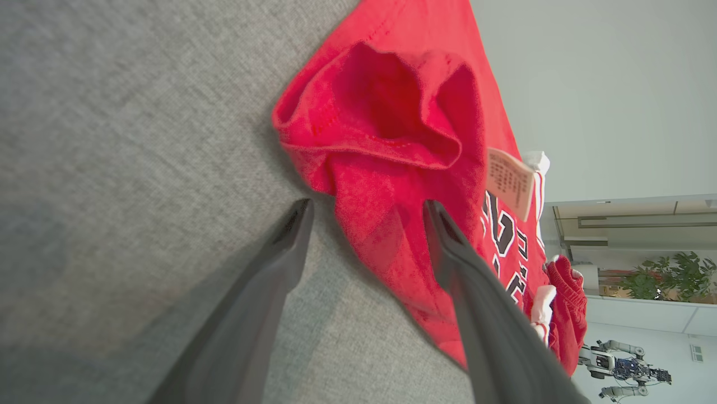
Pixel x=323, y=45 appears at a camera distance of 0.10 metres.
Of pixel x=233, y=309 and pixel x=613, y=345, the camera is closer to pixel x=233, y=309.
The distance between the lens and pixel x=274, y=268 is 0.07 metres.
When pixel x=607, y=222 and pixel x=247, y=166 are compared by distance to the camera, the closer is pixel x=247, y=166.
Pixel x=397, y=288 appears at a camera distance of 0.11 metres.
